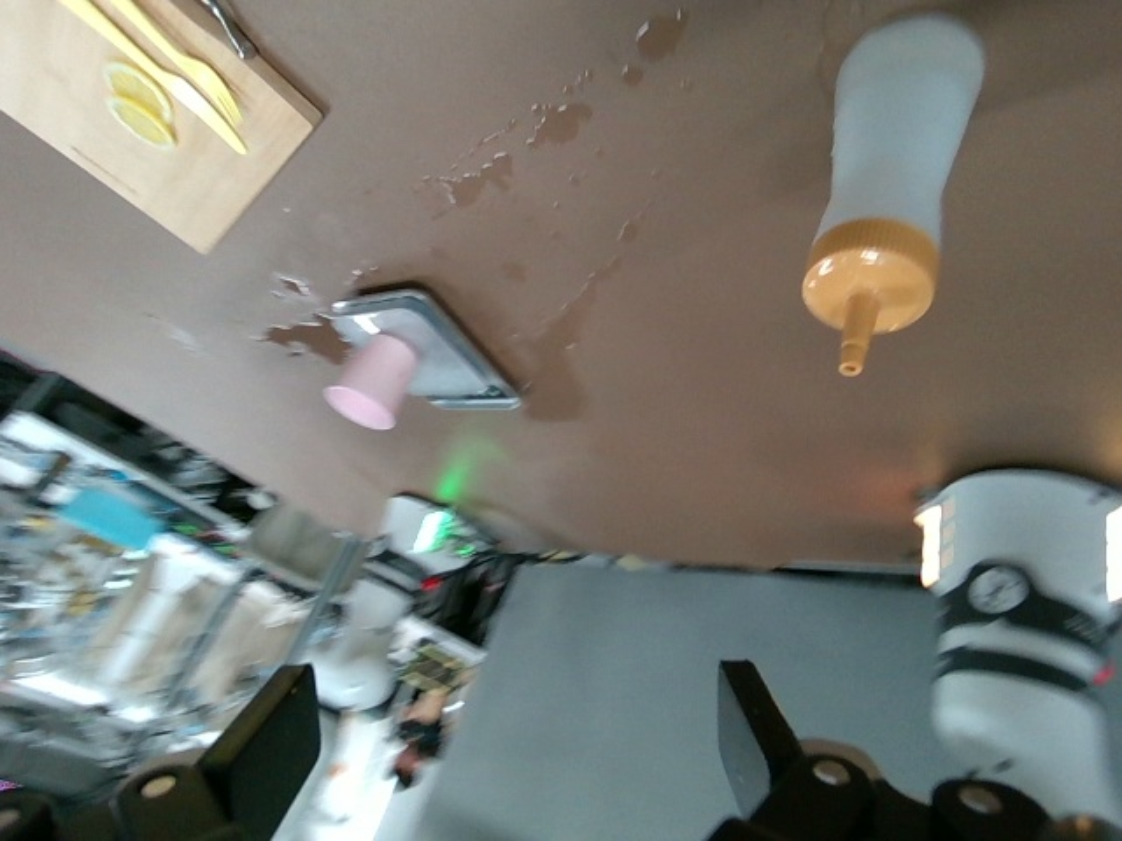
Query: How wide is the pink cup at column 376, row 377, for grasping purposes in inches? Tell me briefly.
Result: About 3 in, judging by the image.
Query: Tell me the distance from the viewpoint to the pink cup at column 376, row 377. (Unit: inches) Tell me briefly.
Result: About 27 in from the camera.
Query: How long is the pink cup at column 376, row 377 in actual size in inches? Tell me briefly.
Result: It's about 4 in long.
